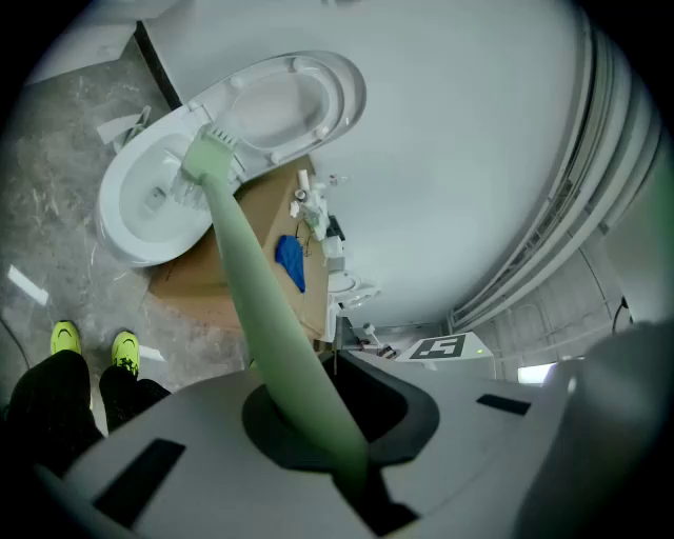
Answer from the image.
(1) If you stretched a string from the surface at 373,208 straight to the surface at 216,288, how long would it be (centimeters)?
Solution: My estimate is 99.1cm.
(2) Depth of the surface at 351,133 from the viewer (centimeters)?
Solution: 64.1cm from the camera.
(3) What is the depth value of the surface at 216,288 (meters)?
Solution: Roughly 0.358m.
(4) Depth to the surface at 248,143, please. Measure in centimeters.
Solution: Roughly 43.6cm.
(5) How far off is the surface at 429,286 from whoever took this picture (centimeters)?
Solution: The surface at 429,286 sits about 193.1cm away.
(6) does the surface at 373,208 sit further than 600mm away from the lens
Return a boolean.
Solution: true
